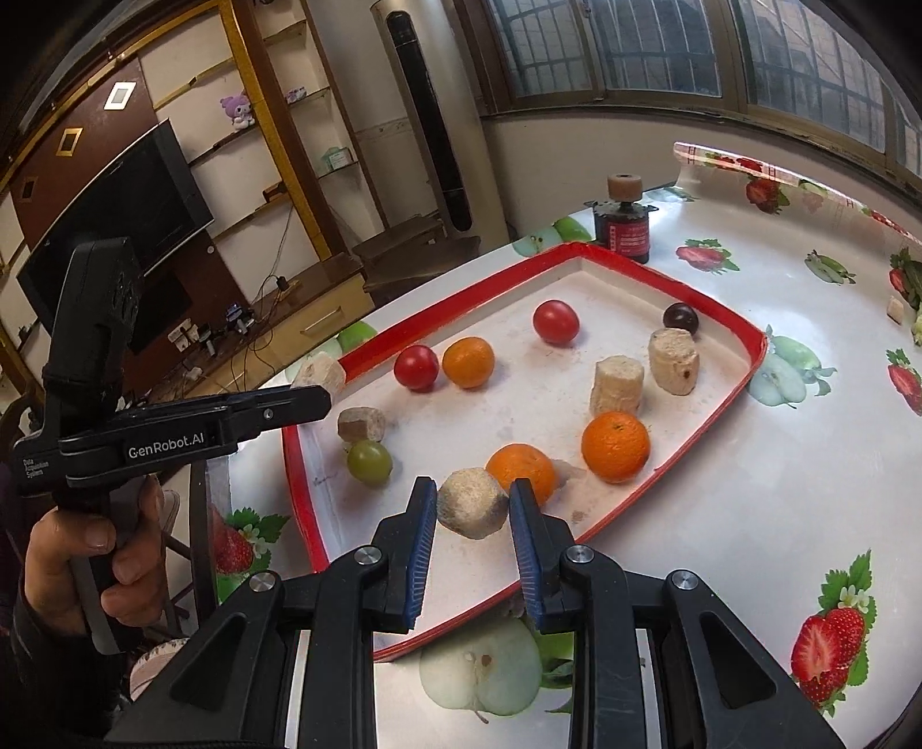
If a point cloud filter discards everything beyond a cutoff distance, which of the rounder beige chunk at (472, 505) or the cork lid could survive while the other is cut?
the rounder beige chunk
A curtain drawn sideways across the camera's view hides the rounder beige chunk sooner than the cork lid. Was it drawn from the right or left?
left
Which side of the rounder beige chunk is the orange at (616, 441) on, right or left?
right
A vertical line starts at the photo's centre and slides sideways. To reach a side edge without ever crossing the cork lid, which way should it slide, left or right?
left
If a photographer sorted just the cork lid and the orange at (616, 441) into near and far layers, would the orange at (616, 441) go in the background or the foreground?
the foreground
